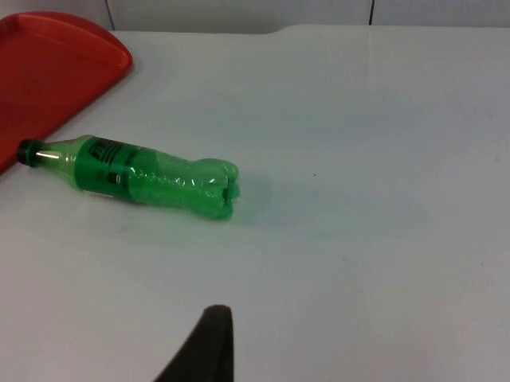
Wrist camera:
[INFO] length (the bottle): 9.4 inches
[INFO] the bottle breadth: 2.1 inches
